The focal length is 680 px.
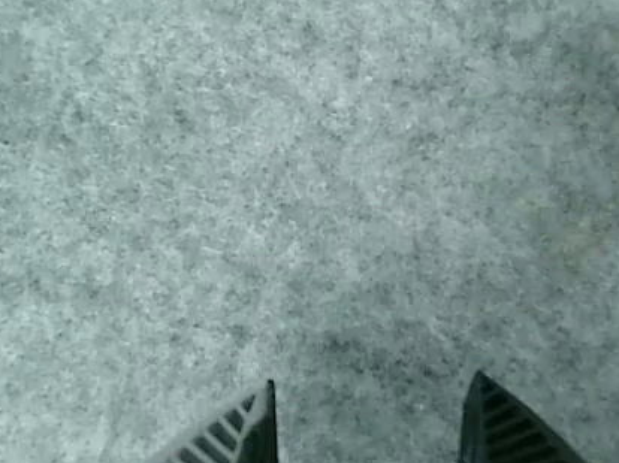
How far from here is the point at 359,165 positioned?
126mm

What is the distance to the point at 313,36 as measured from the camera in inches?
5.03

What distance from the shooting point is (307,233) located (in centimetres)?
12.5

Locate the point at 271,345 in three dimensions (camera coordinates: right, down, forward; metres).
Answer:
(-0.007, 0.021, 0.124)

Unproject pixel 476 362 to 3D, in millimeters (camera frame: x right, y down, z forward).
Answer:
(31, 24, 125)

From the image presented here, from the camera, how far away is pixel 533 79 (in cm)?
12.8

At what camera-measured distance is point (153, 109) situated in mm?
126

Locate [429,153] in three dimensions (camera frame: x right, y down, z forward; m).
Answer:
(0.022, -0.015, 0.127)

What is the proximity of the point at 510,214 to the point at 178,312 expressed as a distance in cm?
6.4

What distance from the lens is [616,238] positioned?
0.13 meters

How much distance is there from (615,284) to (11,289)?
0.363 feet

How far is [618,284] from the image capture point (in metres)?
0.13

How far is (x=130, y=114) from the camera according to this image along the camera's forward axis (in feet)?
0.41

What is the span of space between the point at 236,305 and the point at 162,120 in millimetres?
36

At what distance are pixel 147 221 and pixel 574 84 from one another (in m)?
0.08

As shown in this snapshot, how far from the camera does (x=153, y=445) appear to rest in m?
0.12

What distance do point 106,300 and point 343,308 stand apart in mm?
43

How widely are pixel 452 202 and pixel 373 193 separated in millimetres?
15
